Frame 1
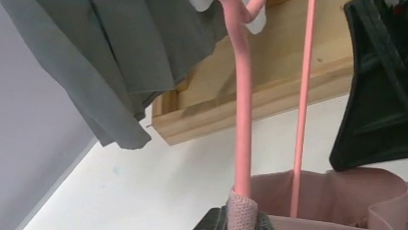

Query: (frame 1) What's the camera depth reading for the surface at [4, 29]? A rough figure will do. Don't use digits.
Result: Six hundred twenty-five millimetres.
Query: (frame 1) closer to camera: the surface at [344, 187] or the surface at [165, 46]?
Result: The surface at [344, 187].
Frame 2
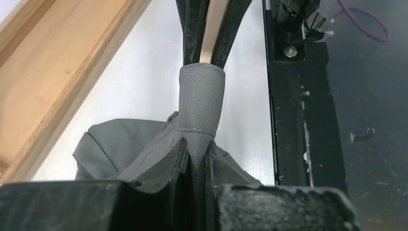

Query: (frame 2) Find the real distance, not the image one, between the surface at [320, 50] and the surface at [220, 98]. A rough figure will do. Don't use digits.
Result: Four hundred eighty-three millimetres.
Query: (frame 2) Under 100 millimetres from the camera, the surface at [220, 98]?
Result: No.
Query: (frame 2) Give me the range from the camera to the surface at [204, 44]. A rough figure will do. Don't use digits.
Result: One hundred twenty-five millimetres.
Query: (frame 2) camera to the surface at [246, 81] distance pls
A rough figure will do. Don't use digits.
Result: Four hundred ninety millimetres.
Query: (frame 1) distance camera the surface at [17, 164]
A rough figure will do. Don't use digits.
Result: Six hundred ninety millimetres.
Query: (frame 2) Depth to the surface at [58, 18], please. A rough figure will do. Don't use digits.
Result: Five hundred forty-four millimetres.
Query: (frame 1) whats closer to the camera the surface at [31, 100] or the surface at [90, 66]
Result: The surface at [90, 66].
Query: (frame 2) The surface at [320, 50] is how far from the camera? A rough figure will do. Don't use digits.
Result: Five hundred seven millimetres.
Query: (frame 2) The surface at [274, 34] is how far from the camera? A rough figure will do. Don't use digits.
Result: Five hundred eighteen millimetres.
